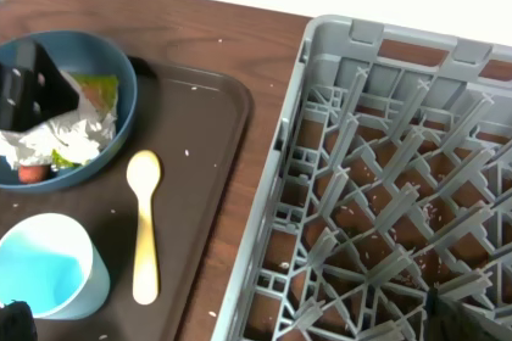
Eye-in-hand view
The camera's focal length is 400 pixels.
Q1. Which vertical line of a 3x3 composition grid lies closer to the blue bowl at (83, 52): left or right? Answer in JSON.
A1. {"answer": "left"}

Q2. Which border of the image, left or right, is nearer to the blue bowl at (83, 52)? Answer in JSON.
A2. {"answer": "left"}

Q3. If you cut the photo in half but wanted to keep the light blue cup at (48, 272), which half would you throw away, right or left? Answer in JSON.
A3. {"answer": "right"}

